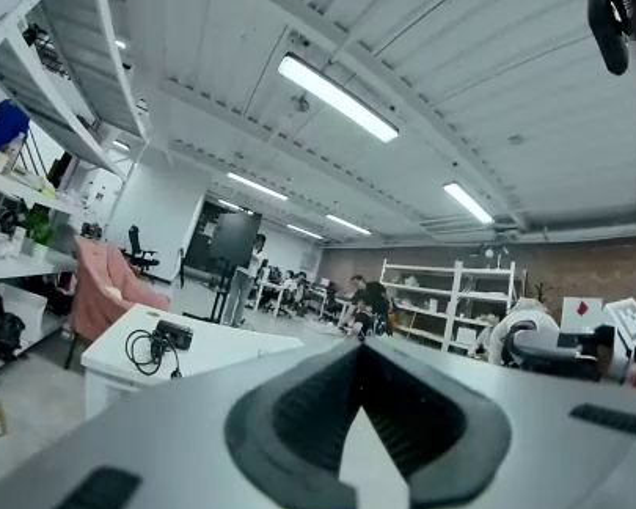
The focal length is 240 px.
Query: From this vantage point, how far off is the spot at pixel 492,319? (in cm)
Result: 310.7 centimetres
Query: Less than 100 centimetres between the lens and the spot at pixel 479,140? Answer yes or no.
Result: no
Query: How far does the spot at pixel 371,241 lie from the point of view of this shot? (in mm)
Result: 5371 millimetres
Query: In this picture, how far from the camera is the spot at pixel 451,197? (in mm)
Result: 3328 millimetres
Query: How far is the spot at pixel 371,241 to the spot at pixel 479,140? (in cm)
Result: 356.7 centimetres
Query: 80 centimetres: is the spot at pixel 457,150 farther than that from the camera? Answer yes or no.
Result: yes
